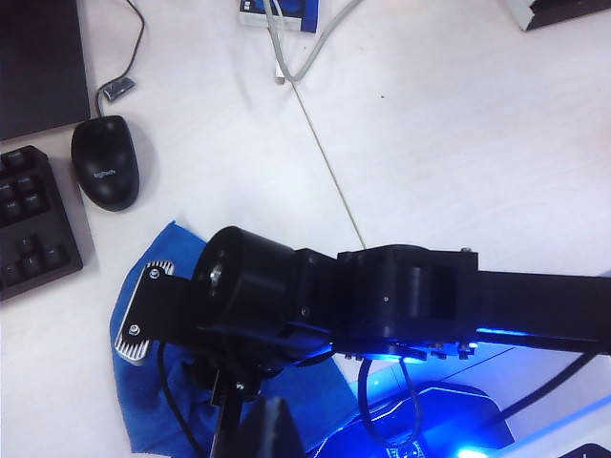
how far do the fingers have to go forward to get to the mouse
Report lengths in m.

Around 0.357m forward.

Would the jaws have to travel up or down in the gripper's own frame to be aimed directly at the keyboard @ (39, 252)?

Move down.

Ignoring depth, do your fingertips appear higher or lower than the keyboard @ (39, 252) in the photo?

In the photo, the fingertips appear lower than the keyboard @ (39, 252).

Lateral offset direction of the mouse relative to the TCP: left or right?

Left!

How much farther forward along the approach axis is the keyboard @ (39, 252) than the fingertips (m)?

Something like 0.291m.

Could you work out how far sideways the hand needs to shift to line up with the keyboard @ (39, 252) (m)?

Probably 0.258m left.

